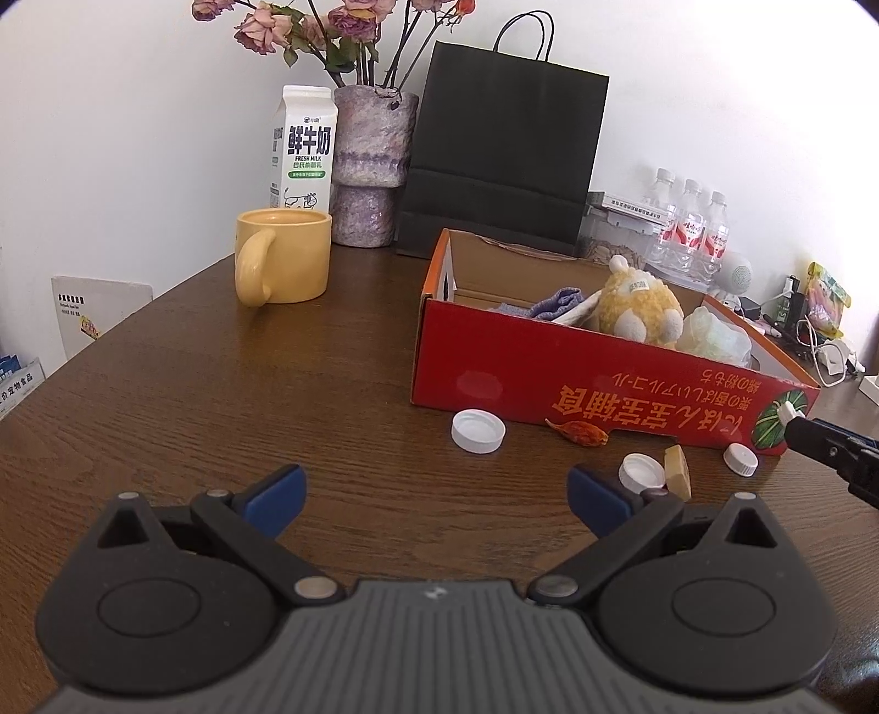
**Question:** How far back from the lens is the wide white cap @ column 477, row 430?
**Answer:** 22.4 centimetres

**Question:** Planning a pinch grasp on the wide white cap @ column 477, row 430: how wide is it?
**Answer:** 2.9 centimetres

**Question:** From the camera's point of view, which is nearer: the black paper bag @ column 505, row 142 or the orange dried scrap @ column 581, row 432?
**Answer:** the orange dried scrap

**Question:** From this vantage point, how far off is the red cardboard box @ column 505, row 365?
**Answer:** 23.0 centimetres

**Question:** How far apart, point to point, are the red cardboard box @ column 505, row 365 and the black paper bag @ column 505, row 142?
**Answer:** 40.9 centimetres

